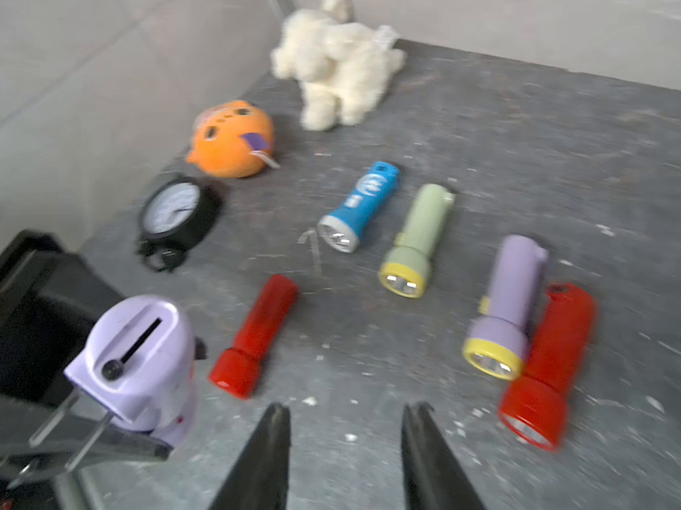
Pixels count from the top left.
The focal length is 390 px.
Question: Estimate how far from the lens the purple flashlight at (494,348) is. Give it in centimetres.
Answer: Somewhere near 31.6 cm.

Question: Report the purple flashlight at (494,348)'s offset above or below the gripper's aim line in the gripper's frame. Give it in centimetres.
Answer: You'd move 15.5 cm down.

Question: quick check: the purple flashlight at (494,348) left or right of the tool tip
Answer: I'd say right.

